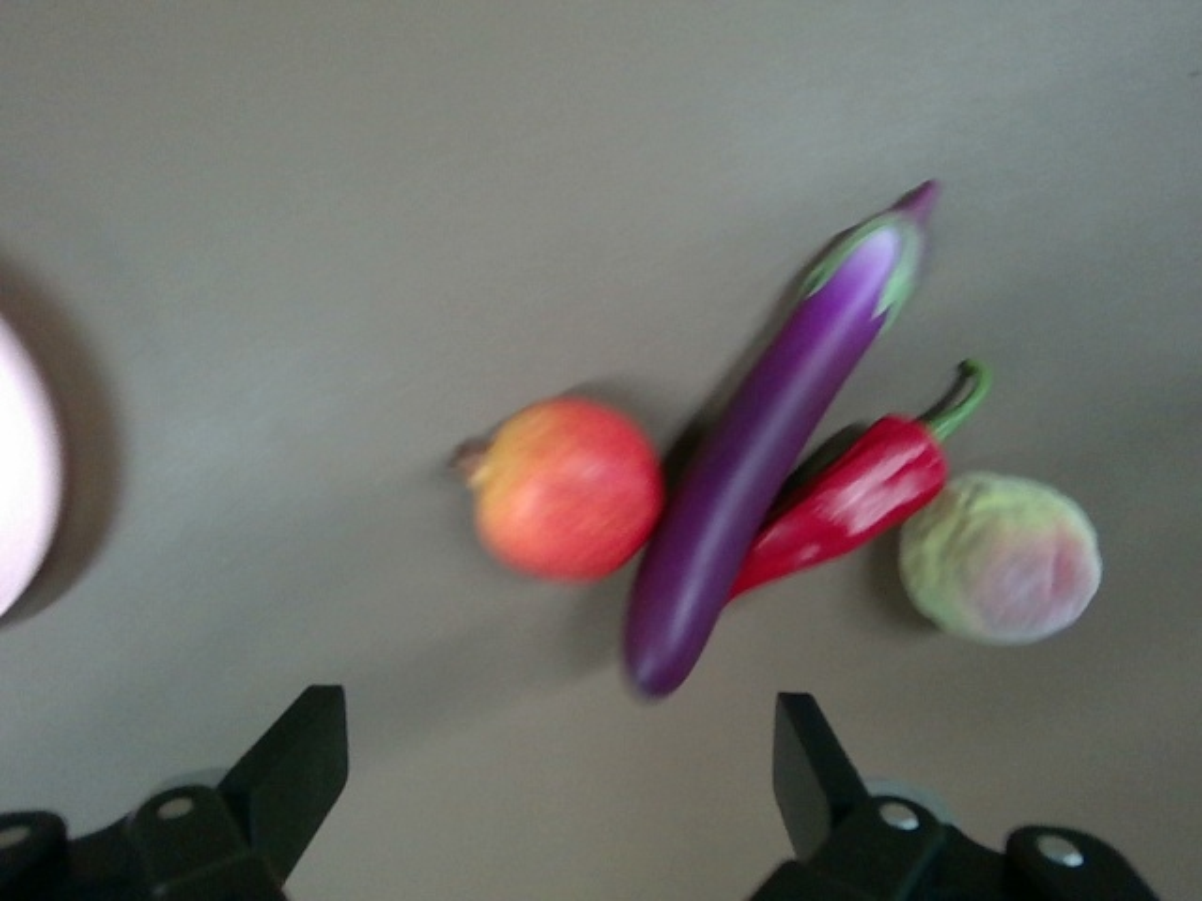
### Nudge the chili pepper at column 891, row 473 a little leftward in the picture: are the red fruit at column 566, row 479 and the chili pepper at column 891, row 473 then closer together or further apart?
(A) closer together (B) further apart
(A)

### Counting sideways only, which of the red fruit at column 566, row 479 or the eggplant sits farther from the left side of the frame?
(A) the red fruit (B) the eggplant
(B)

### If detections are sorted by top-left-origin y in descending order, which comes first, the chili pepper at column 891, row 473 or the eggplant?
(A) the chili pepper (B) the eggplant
(A)

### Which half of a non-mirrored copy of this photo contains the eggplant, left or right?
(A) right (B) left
(A)

